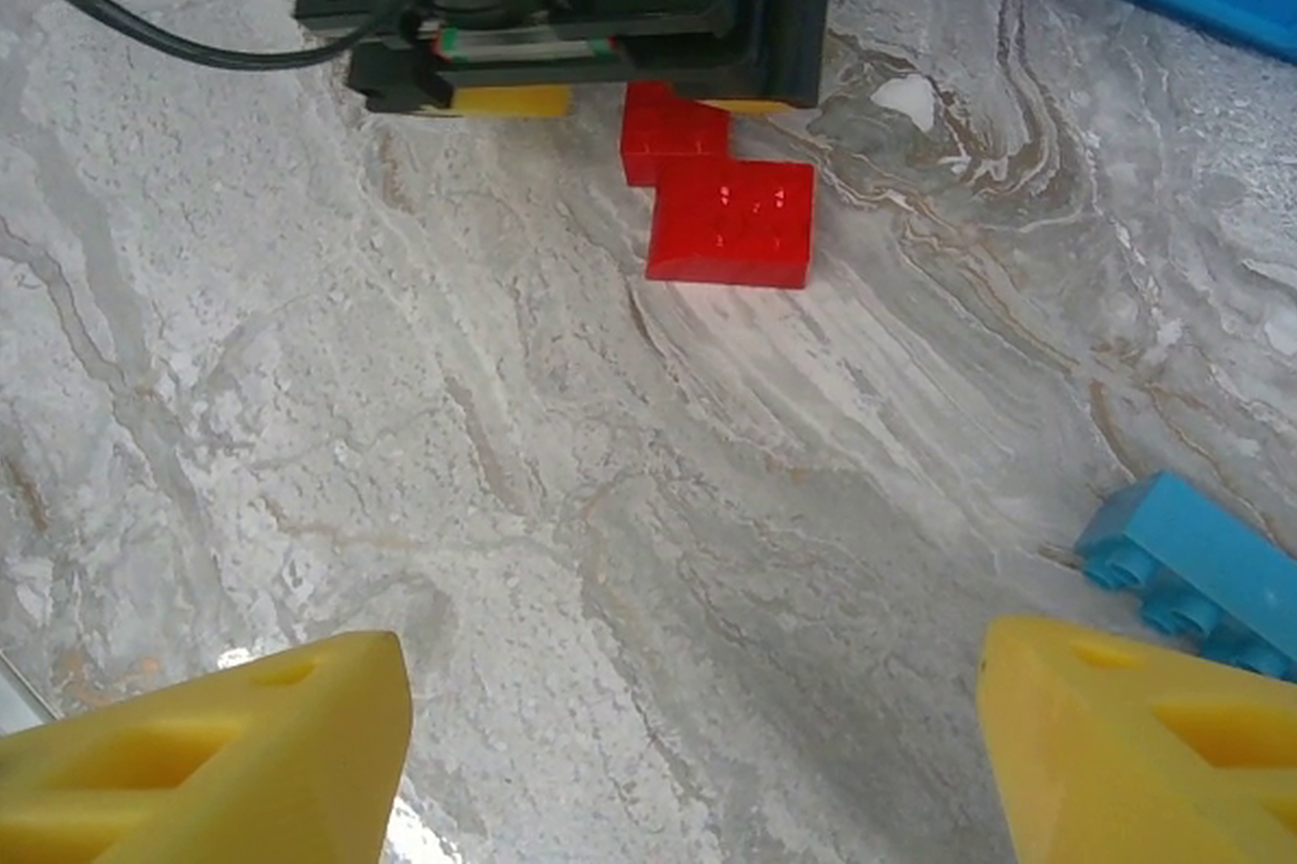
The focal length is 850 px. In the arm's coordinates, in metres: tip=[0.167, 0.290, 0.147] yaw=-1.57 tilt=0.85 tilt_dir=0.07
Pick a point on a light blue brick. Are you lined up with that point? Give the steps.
Light blue brick: at (1224, 582)
Where the gripper would land if it went straight down: (734, 686)
Offset right in the picture ≈ 0.109 m
Offset up in the picture ≈ 0.018 m
Picture right, in the arm's axes = (cos(yaw), sin(yaw)) = (cos(-1.57), sin(-1.57)) = (0.001, -1.000)
Picture up, in the arm's axes = (-sin(yaw), cos(yaw)) = (1.000, 0.001)
Move = offset right × picture right + offset up × picture up = 0.109 × (0.001, -1.000) + 0.018 × (1.000, 0.001) = (0.018, -0.109) m
Target = tip + move = (0.167, 0.290) + (0.018, -0.109) = (0.185, 0.181) m
Length of the move = √(0.018² + (-0.109)²) = 0.110 m
Lined up (within 0.02 m)? 0.110 ≥ 0.02, so no
